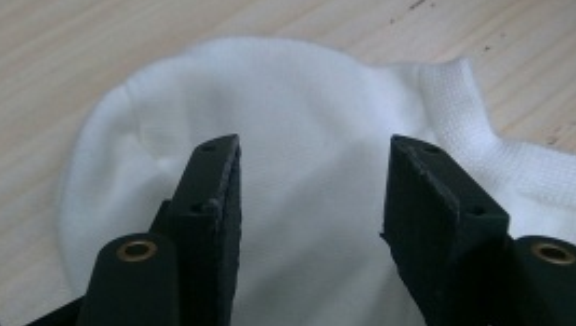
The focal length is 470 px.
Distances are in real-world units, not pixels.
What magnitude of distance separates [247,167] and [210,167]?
0.138 feet

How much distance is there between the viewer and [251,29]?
150 millimetres

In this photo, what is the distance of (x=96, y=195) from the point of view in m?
0.124

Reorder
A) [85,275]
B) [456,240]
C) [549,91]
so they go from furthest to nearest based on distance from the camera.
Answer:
[549,91], [85,275], [456,240]

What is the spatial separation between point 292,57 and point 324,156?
0.100 feet

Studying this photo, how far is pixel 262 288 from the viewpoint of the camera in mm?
119

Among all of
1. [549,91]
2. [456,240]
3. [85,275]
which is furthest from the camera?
[549,91]

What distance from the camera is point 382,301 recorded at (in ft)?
0.388

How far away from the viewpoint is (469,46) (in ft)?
0.479

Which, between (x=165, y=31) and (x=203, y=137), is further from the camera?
(x=165, y=31)

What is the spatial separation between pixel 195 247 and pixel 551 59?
0.418 feet

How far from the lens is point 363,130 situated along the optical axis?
0.131 m

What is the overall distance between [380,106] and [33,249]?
0.339 feet

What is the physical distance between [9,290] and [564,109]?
16.3 centimetres

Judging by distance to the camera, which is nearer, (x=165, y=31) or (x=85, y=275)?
(x=85, y=275)

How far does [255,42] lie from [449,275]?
0.087m

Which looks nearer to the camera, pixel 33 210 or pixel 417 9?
pixel 33 210

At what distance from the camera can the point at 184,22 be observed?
0.151m

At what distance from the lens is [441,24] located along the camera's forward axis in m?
0.149

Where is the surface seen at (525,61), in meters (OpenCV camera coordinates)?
(0.073, -0.031, 0.144)

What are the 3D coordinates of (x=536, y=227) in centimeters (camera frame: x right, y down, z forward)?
(6.1, 1.6, 11.7)

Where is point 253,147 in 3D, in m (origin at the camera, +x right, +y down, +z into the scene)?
(-0.010, -0.004, 0.128)

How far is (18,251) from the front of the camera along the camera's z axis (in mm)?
126
